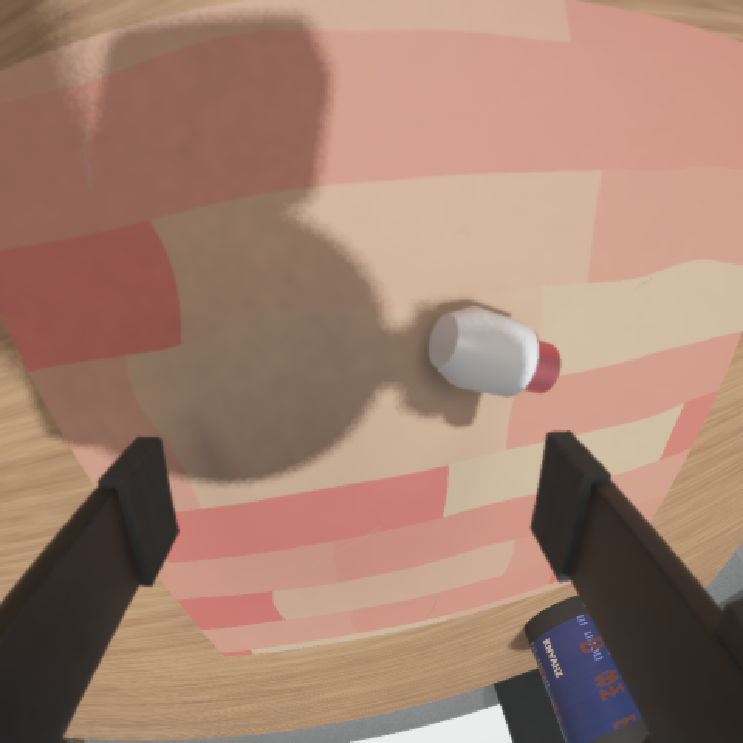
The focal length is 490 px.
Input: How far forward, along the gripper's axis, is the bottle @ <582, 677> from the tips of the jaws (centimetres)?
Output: 7.6 centimetres
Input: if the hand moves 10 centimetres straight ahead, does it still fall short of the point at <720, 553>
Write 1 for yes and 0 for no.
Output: 1
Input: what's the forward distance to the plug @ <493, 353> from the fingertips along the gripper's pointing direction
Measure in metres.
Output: 0.015 metres
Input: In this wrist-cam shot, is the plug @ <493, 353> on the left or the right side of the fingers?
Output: Right
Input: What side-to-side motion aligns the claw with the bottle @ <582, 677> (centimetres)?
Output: 14.2 centimetres to the right
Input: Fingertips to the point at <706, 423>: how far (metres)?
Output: 0.187 metres
